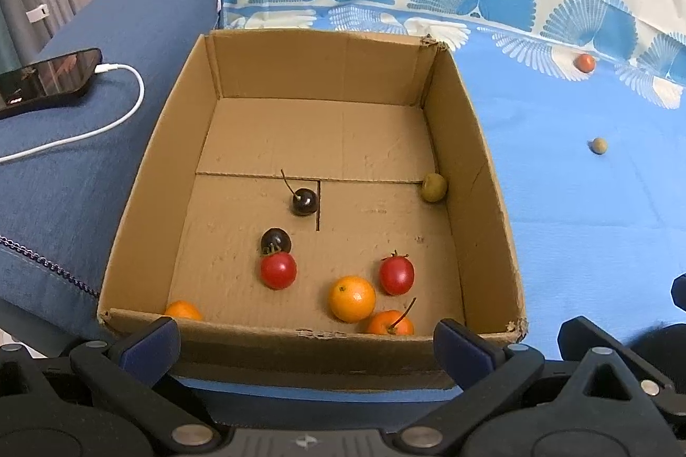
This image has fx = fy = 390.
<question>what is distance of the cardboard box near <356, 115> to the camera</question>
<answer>~0.463 metres</answer>
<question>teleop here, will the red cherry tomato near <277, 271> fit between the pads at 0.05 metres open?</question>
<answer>yes</answer>
